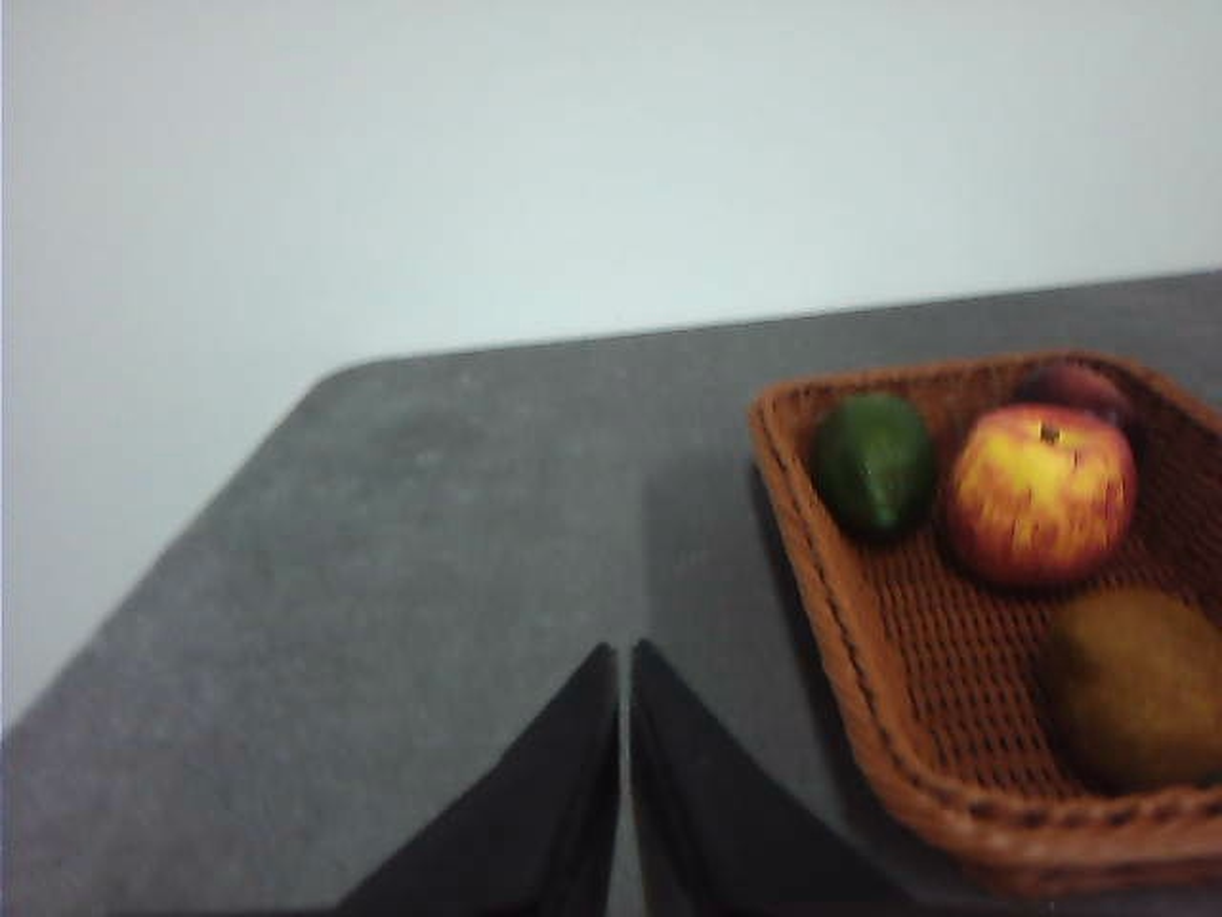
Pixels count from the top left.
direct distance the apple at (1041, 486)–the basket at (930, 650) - 7.5cm
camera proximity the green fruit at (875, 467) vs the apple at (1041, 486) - the apple
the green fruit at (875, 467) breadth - 5.2cm
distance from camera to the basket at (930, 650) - 33.8cm
